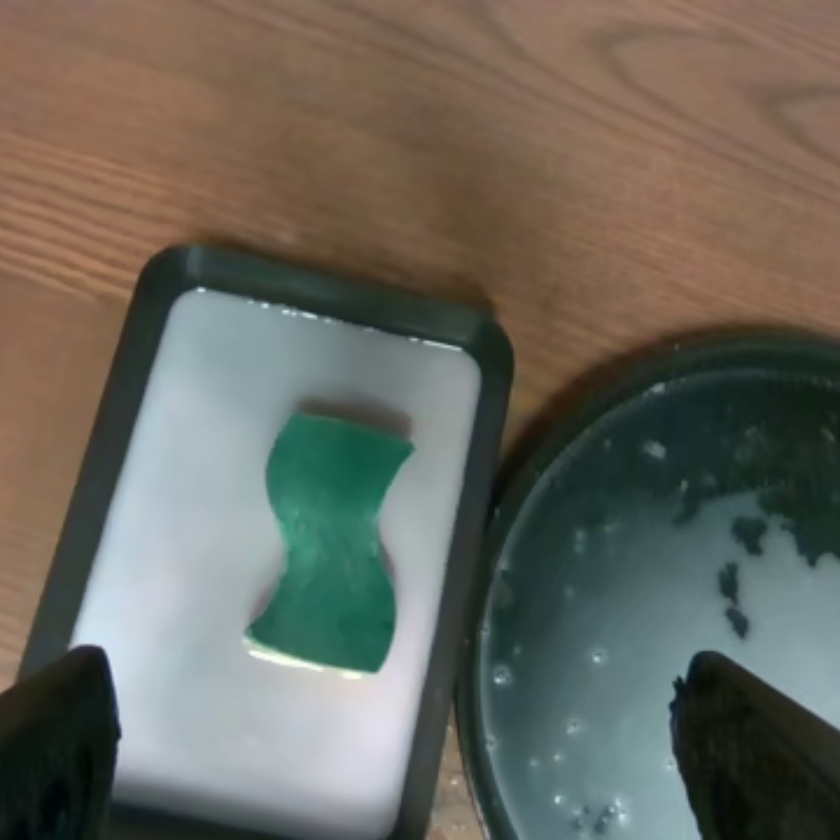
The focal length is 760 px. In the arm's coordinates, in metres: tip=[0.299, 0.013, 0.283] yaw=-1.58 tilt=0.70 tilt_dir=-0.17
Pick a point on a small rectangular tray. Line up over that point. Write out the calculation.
Small rectangular tray: at (404, 771)
Where the gripper would land: (318, 624)
Gap right in the image ≈ 0.044 m
Gap up in the image ≈ -0.069 m
Image right, in the arm's axes = (cos(yaw), sin(yaw)) = (cos(-1.58), sin(-1.58)) = (-0.009, -1.000)
Image up, in the arm's axes = (-sin(yaw), cos(yaw)) = (1.000, -0.009)
Move = gap right × image right + gap up × image up = 0.044 × (-0.009, -1.000) + (-0.069) × (1.000, -0.009) = (-0.069, -0.043) m
Goal = tip + move = (0.299, 0.013) + (-0.069, -0.043) = (0.230, -0.030) m
Length of the move = √((-0.069)² + (-0.043)²) = 0.081 m
Lined up before the move (within 0.02 m)? 0.081 ≥ 0.02, so no
